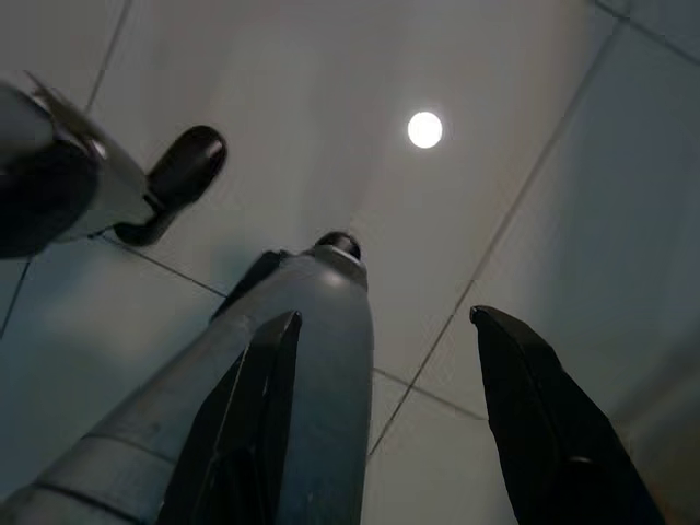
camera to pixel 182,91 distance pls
59.7 cm from the camera.

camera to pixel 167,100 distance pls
60.0 cm from the camera.

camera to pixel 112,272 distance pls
64.3 cm from the camera.

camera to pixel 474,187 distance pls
61.8 cm from the camera.

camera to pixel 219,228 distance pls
62.8 cm from the camera.

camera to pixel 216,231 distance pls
62.9 cm from the camera.

